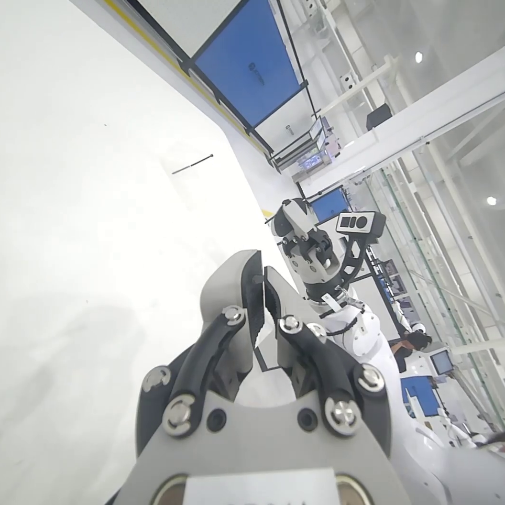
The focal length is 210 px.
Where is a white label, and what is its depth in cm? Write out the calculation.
Location: (294, 486)
Opposite edges: (185, 486), (335, 486)
Apparent size = 335 − 185 = 150 px
True size ≈ 3.2 cm
Depth = focal length × true size / apparent size = 210 × 3.2 / 150 = 4.5 cm
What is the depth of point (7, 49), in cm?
20.0
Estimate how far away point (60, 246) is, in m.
0.180
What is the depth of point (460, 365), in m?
3.863
